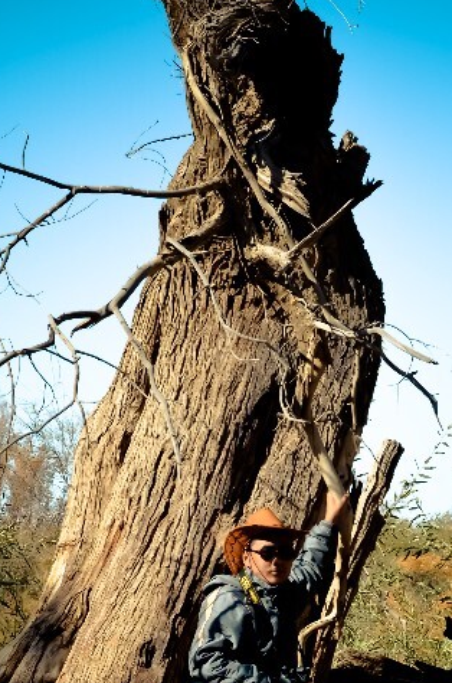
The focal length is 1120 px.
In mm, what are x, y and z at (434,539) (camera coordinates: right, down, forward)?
(2289, 2170, 12184)

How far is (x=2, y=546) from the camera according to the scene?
10.8 meters

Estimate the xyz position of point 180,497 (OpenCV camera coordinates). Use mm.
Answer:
(-264, 906, 6480)

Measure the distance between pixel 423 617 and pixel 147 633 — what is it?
7668 mm

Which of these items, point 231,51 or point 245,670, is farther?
point 231,51

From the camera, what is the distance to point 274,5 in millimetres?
6906

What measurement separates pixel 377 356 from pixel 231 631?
85.8 inches

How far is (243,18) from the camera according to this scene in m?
6.87

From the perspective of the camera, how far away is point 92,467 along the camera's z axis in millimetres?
6991

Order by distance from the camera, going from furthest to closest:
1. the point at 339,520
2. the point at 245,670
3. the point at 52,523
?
the point at 52,523 → the point at 339,520 → the point at 245,670

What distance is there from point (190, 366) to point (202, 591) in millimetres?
1382

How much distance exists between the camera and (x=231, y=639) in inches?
216

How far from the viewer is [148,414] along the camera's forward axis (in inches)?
269

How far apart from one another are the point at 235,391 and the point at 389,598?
7297 mm

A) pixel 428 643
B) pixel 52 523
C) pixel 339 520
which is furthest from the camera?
pixel 52 523

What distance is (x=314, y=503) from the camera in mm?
6512

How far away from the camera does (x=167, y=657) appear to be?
6.12 meters

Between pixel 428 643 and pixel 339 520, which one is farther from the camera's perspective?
pixel 428 643

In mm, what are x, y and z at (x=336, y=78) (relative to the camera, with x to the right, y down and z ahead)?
(699, -1648, 7360)

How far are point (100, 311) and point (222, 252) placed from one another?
1.04 metres

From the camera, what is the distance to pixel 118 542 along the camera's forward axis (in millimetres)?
6549

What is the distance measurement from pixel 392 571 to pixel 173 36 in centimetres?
811
